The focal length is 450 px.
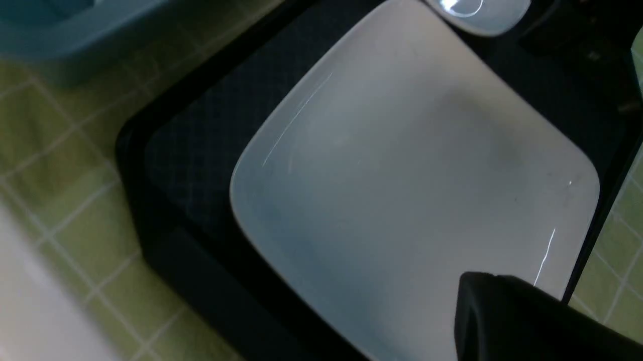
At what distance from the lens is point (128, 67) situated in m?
0.291

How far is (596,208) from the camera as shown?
15.03 inches

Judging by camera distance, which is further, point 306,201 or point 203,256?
point 306,201

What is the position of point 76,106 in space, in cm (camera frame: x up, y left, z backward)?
(4.8, 14.8, -27.4)

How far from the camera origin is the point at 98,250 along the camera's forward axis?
0.831 ft

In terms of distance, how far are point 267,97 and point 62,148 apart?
0.424 feet

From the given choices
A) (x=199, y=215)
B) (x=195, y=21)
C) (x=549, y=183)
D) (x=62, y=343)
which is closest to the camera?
(x=62, y=343)

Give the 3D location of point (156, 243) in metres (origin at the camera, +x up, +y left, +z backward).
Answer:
(-0.032, 0.093, -0.254)

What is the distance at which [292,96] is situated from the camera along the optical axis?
12.29 inches

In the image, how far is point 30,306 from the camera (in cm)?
23.6

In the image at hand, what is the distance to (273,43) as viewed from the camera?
0.328 metres

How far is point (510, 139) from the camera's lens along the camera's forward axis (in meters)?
0.368

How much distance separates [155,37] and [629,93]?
1.294ft

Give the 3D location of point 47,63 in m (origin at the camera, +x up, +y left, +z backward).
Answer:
(0.053, 0.118, -0.196)

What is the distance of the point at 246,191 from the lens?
28.5 centimetres

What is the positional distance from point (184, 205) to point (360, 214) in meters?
0.115

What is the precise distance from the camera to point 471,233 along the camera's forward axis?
13.01 inches

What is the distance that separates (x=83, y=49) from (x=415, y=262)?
0.230 meters

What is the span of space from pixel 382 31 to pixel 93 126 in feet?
0.719

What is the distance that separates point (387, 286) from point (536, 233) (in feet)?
0.431

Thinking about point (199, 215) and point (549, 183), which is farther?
point (549, 183)

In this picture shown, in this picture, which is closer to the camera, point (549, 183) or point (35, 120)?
point (35, 120)

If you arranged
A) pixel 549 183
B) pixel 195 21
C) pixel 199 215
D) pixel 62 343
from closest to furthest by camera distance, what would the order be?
1. pixel 62 343
2. pixel 199 215
3. pixel 195 21
4. pixel 549 183
